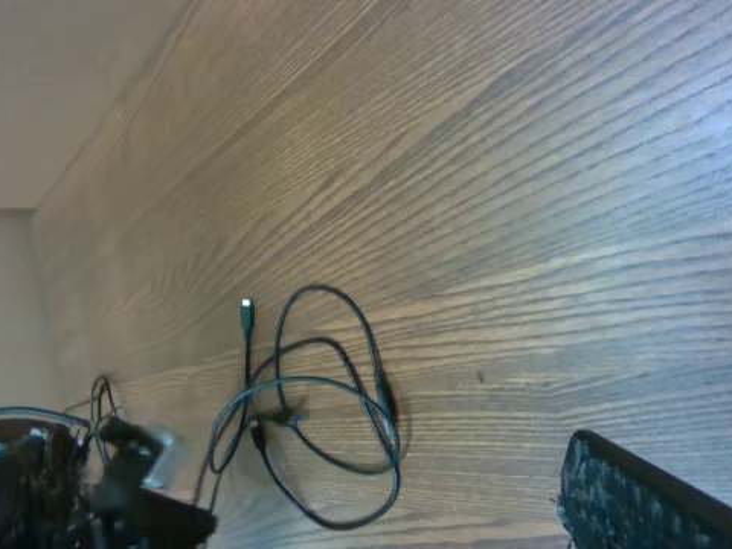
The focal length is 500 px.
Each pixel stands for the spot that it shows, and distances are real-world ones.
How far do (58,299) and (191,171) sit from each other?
547mm

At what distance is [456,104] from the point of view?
33.6 centimetres

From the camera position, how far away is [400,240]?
380 mm

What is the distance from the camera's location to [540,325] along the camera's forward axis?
1.046ft

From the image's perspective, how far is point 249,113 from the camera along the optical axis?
1.563 feet

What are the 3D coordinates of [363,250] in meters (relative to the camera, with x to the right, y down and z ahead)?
(-0.003, -0.019, 0.403)

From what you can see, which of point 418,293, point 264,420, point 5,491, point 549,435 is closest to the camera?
point 5,491

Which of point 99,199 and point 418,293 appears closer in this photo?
point 418,293

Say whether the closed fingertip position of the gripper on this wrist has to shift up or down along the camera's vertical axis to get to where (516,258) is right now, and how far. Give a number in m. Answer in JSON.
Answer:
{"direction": "up", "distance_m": 0.045}

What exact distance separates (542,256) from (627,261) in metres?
0.047

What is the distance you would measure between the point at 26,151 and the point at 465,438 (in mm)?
766

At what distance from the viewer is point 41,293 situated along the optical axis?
96.1 centimetres

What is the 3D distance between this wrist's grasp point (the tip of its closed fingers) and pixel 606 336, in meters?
0.247

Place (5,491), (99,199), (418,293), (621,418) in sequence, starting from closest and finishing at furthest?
(5,491)
(621,418)
(418,293)
(99,199)

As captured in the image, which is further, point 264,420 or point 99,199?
point 99,199

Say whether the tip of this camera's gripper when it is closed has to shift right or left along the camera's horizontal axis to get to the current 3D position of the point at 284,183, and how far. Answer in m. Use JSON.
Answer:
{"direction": "left", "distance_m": 0.069}

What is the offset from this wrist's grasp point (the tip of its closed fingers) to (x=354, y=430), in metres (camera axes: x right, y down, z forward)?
(-0.004, 0.102, 0.339)

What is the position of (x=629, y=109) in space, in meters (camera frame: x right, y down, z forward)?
(0.140, -0.089, 0.274)

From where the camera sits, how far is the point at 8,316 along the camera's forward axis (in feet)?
2.981

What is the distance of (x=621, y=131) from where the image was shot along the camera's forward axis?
0.277 meters

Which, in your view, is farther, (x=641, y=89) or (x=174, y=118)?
(x=174, y=118)

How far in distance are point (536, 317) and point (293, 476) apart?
1.016 ft

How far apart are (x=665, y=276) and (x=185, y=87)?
499 mm

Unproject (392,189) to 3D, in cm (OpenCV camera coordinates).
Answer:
(1.9, -6.4, 37.9)

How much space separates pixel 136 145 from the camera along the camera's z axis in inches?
24.90

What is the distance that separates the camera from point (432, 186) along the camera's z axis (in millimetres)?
356

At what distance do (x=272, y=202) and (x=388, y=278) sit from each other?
0.152m
